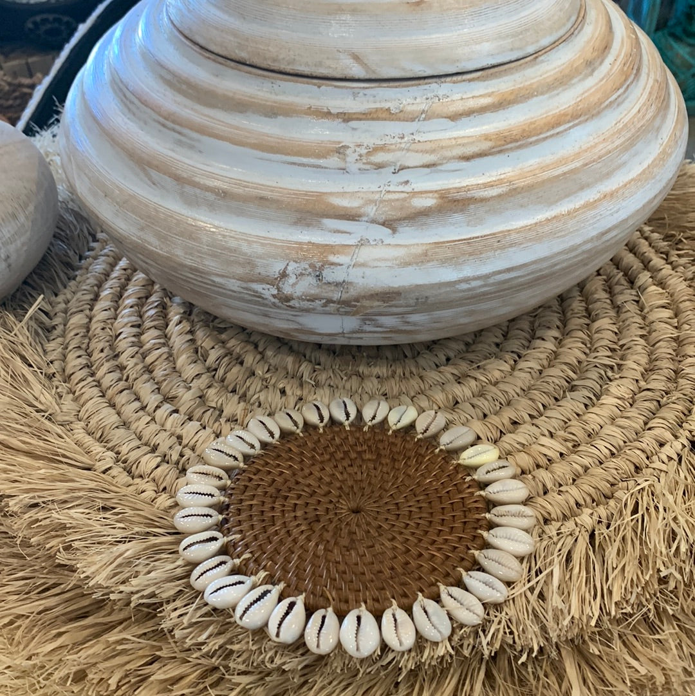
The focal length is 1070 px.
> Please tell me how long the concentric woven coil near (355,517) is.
0.105 meters.
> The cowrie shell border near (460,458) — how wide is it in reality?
0.139 meters.
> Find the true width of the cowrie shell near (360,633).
0.014 meters.
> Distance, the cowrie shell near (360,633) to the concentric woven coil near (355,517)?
0.050 meters.
